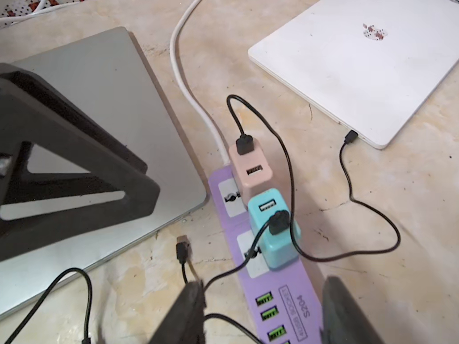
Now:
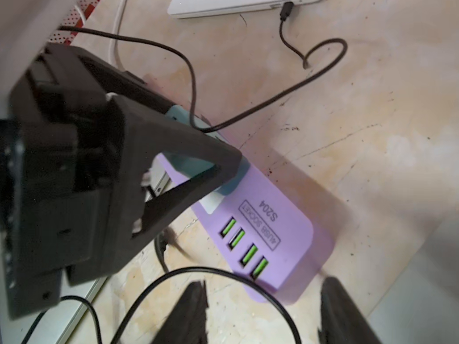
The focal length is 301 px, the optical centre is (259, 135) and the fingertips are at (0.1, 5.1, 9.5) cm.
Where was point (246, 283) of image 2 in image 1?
out of view
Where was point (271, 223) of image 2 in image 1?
[303, 318]
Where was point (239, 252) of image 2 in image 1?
[269, 326]
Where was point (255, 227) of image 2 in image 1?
[289, 314]
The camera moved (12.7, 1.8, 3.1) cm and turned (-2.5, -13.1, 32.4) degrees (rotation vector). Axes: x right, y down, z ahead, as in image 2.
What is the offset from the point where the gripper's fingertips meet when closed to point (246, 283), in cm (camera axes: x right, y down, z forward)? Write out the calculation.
Same point in image 1: out of view, so can't triangulate
Depth ≈ 15.7 cm
Right of the camera ≈ -0.7 cm
Down from the camera ≈ 7.2 cm
Offset = (right, down, depth) - fingertips = (-0.7, 7.2, 15.7) - (0.1, 5.1, 9.5) = (-0.8, 2.1, 6.2) cm
Would the fingertips close on that exact spot? no
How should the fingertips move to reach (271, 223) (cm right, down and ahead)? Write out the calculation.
Same point in image 1: (303, 318)
Lens distortion: small
Without the rotation = (303, 318) rotated by (2.5, 13.1, -32.4) degrees = (469, 243)
Disparity in x = 469 - 271 = 198 px
Pixels from centre = 469 - 259 = 210 px
Depth = (focal length · move right - pixels from centre · move ahead) / disparity = (301 · 12.7 - 210 · 3.1) / 198 = (3822.7 - 651) / 198 = 3171.7 / 198 = 16.0 cm
Right of the camera ≈ 0.6 cm
Down from the camera ≈ 4.4 cm
Offset = (right, down, depth) - fingertips = (0.6, 4.4, 16.0) - (0.1, 5.1, 9.5) = (0.5, -0.7, 6.5) cm
Would the fingertips close on that exact spot? no
